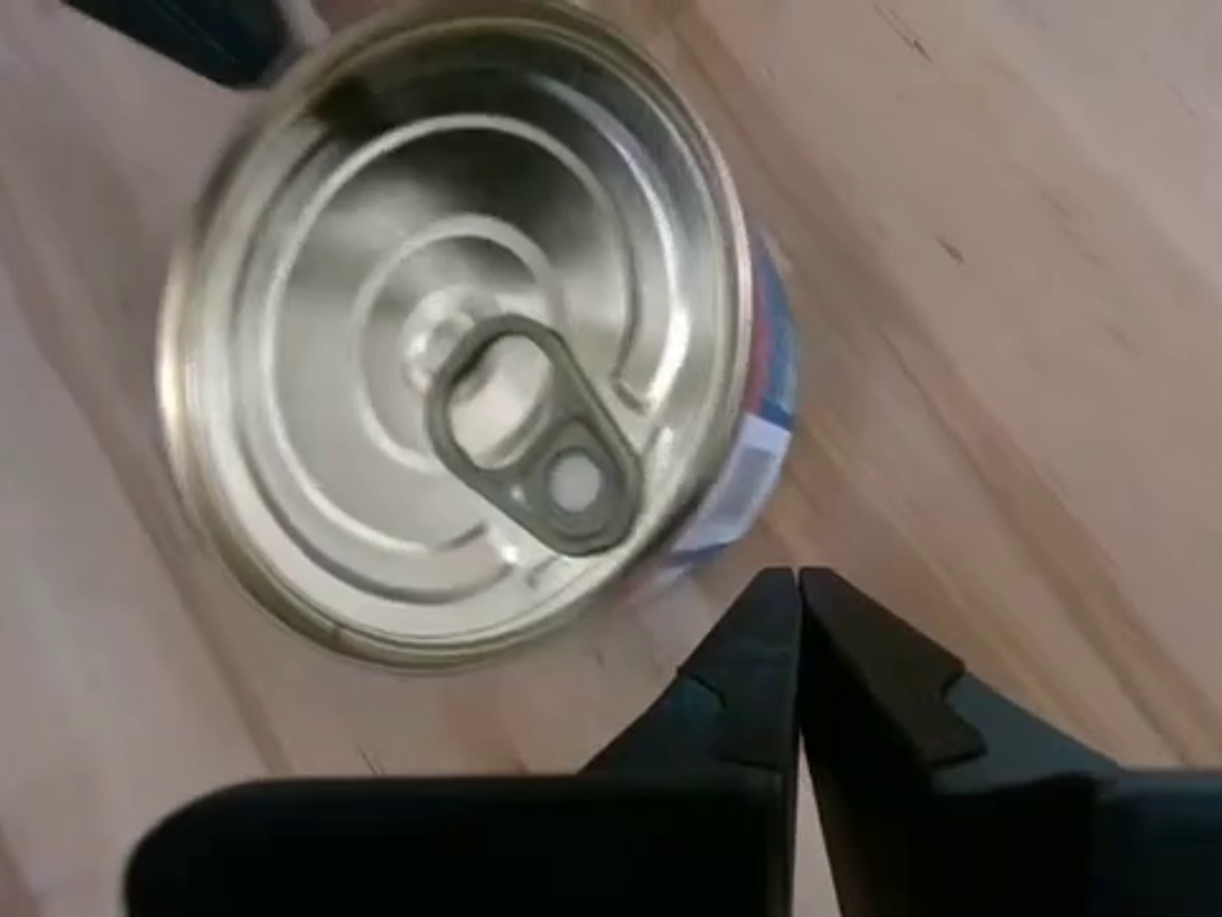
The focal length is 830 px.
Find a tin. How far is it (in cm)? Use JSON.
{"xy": [474, 360], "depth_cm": 10.2}
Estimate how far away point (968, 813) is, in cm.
5.0
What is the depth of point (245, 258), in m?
0.11
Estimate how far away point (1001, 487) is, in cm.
12.1
